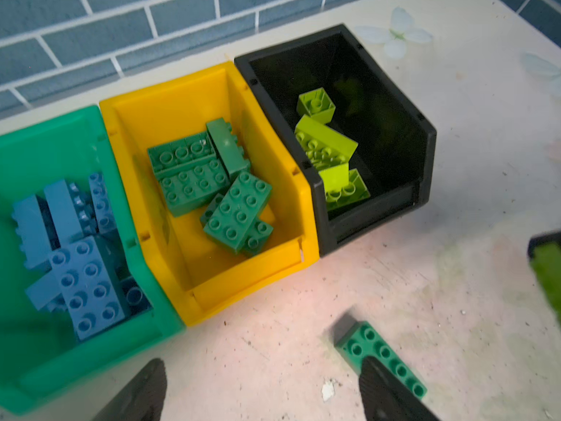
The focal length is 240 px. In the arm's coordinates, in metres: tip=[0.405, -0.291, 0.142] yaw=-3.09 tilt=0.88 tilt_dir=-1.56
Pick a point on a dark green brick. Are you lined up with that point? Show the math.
Dark green brick: pixel (356, 348)
Where the gripper would land, going straight down: (252, 354)
Offset right in the picture ~ 0.084 m
Offset up in the picture ~ 0.004 m
Picture right, in the arm's axes = (cos(yaw), sin(yaw)) = (cos(-3.09), sin(-3.09)) = (-0.999, -0.052)
Picture up, in the arm's axes = (-sin(yaw), cos(yaw)) = (0.052, -0.999)
Move = offset right * picture right + offset up * picture up = 0.084 * (-0.999, -0.052) + 0.004 * (0.052, -0.999) = (-0.084, -0.008) m
Target = tip + move = (0.405, -0.291) + (-0.084, -0.008) = (0.321, -0.299) m
Length of the move = sqrt((-0.084)**2 + (-0.008)**2) = 0.084 m
Lined up (within 0.02 m)? 0.084 >= 0.02, so no
